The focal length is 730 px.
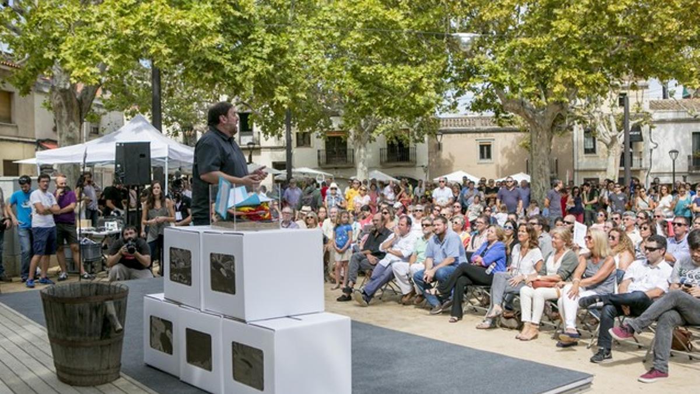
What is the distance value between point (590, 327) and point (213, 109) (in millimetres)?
5507

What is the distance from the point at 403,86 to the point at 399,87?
19 cm

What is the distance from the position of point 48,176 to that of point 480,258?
7.05 meters

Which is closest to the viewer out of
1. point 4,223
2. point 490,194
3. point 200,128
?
point 4,223

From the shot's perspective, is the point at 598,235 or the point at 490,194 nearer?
the point at 598,235

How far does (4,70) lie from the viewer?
101 ft

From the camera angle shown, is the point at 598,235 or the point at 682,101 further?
the point at 682,101

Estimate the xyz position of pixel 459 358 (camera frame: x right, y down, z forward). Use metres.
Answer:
(1.05, 1.55, 7.03)

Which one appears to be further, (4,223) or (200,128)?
(200,128)

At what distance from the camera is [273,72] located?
17906 mm

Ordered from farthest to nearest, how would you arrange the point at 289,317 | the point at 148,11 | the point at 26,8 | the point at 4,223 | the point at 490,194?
the point at 490,194
the point at 26,8
the point at 148,11
the point at 4,223
the point at 289,317

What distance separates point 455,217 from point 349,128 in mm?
14997

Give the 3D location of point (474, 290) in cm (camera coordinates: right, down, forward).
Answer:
(187, 141, 1101)

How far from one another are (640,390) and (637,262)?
1782 millimetres

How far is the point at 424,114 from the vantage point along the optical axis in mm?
23484

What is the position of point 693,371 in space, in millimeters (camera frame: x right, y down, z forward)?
(3328, 1691, 7121)

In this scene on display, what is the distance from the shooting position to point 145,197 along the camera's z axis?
46.8 ft

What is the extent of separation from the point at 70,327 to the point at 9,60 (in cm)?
1936

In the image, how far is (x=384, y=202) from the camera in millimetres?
19359

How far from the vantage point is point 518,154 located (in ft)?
161

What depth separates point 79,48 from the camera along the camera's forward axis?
16172 mm

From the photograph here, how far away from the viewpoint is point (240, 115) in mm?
50969

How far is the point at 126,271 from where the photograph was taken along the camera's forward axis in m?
10.5
